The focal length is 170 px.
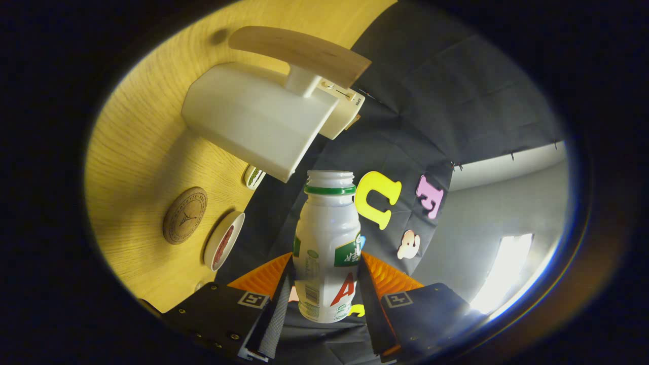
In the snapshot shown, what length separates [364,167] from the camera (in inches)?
39.49

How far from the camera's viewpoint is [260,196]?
2.595 ft

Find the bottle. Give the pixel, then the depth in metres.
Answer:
(327, 248), 0.102 metres

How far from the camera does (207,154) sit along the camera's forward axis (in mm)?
207

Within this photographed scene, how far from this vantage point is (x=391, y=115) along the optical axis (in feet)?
3.509

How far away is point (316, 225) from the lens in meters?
0.105

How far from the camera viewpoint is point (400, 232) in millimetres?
1030

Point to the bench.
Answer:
(137,151)

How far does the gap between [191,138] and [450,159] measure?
174.0 centimetres

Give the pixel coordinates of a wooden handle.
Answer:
(301, 52)

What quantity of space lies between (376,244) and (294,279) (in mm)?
943

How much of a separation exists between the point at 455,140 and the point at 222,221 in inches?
62.68

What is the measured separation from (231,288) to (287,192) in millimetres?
786

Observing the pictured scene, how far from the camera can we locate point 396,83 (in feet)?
2.519

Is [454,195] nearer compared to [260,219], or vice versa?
[260,219]

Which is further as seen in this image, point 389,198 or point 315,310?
point 389,198

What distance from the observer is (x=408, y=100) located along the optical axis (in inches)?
34.27

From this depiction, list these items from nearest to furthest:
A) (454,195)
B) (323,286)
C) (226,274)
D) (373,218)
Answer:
(323,286) → (226,274) → (373,218) → (454,195)

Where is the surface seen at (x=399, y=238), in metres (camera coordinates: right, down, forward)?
(0.490, 0.388, 1.020)

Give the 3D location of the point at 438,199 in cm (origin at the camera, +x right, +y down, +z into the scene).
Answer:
(96.5, 10.9, 122.1)
